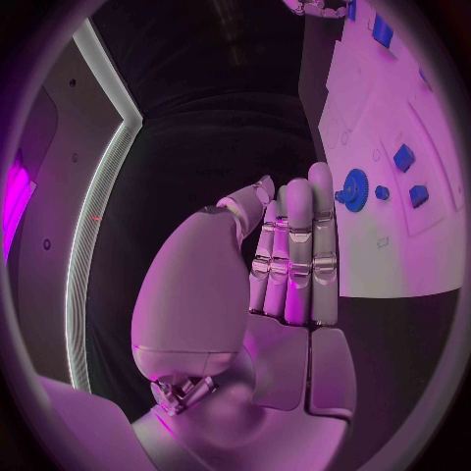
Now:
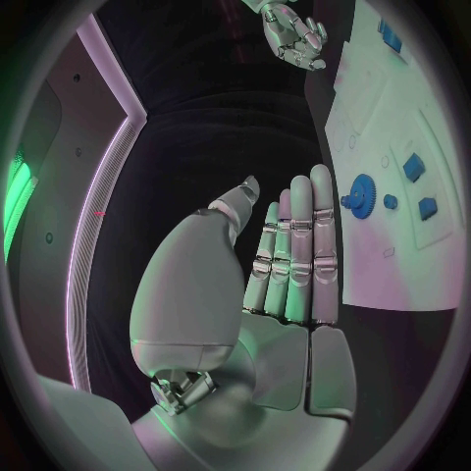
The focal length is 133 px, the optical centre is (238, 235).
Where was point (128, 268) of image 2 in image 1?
[126, 272]
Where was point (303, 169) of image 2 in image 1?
[298, 167]
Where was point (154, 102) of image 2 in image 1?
[150, 106]
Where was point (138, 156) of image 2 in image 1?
[135, 160]
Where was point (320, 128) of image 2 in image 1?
[314, 126]
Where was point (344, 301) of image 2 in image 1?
[341, 294]
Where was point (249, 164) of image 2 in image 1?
[245, 164]
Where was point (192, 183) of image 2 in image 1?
[189, 186]
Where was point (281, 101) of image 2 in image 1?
[275, 101]
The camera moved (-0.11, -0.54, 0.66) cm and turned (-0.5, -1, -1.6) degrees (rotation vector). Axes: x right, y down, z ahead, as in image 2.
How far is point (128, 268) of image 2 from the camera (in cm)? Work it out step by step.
Same point in image 1: (126, 272)
Lens distortion: too large to triangulate
Depth ~ 69.1 cm
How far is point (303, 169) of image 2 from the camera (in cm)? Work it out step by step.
Same point in image 1: (298, 167)
Lens distortion: too large to triangulate
Depth ~ 57.1 cm
